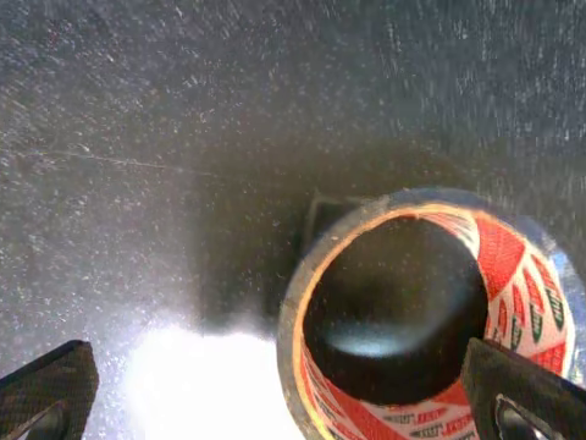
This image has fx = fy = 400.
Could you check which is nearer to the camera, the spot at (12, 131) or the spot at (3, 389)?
spot at (3, 389)
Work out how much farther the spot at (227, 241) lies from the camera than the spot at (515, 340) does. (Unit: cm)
3.0
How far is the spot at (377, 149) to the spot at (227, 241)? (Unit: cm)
7.3
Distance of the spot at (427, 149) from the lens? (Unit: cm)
16.7
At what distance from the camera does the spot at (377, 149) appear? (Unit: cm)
16.7
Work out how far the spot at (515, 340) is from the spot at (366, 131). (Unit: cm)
9.5
